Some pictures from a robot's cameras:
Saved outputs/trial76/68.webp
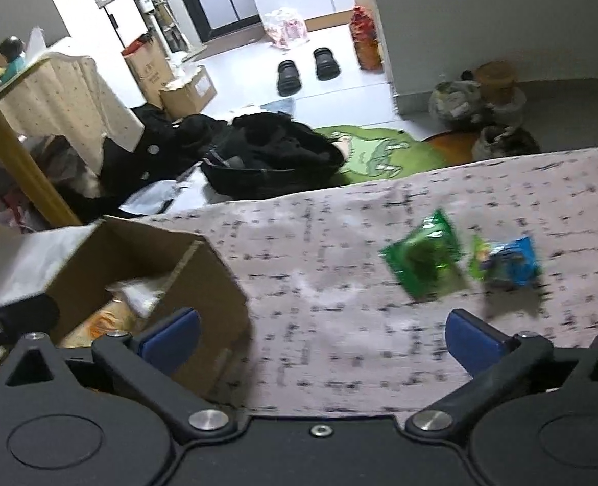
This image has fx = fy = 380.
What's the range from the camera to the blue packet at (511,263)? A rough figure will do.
About 25 cm.
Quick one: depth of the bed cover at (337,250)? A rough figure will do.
That's 34 cm.
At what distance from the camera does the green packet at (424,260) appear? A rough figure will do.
The depth is 29 cm.
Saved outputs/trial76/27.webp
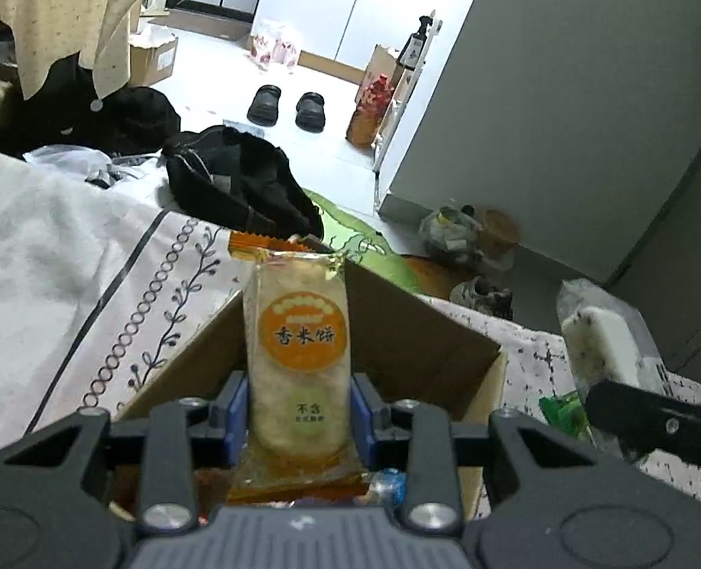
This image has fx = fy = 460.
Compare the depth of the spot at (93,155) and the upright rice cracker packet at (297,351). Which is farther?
The spot at (93,155) is the farther one.
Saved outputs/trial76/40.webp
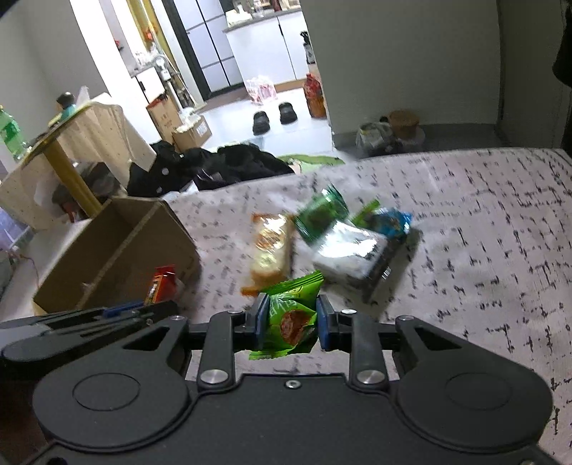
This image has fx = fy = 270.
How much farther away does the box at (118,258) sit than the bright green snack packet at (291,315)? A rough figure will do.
The box at (118,258) is farther by 9 cm.
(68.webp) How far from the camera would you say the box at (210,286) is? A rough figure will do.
The box at (210,286) sits about 27 cm away.
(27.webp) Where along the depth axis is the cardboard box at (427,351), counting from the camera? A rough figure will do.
Looks like 29 cm.
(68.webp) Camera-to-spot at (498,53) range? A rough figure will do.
Looks like 102 cm.
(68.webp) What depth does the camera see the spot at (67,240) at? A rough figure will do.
Its depth is about 52 cm.
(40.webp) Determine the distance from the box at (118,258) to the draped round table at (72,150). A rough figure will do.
About 117 cm apart.
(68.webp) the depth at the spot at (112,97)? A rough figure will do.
That's 87 cm.
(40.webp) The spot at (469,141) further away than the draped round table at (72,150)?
yes
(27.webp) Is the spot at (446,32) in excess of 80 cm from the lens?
yes
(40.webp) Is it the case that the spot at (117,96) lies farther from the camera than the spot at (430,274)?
yes
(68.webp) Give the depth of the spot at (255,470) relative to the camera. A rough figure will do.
Somewhere near 5 cm.
